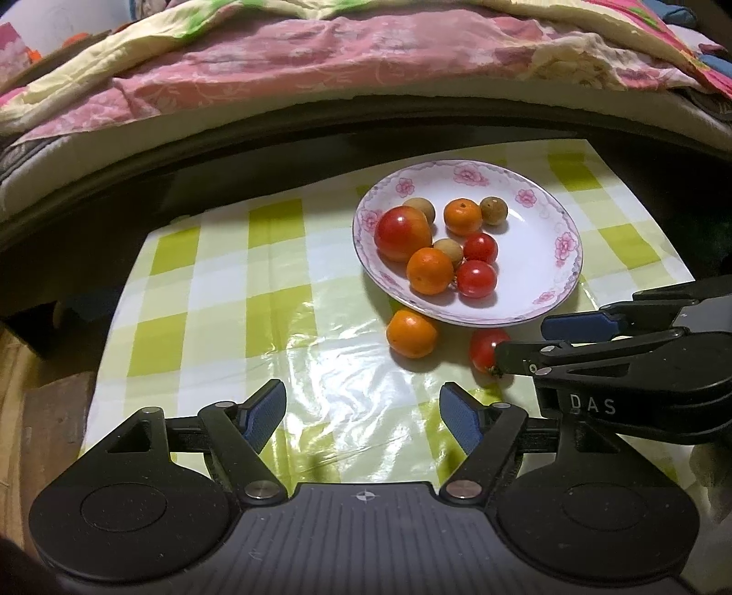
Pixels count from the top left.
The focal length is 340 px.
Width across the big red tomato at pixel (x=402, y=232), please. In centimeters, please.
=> 4.2 centimeters.
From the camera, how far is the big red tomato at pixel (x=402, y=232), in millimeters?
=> 238 millimeters.
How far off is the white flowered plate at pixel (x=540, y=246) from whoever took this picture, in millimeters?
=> 260 millimeters.
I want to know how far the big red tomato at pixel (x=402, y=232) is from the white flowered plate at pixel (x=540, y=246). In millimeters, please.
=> 124 millimeters.
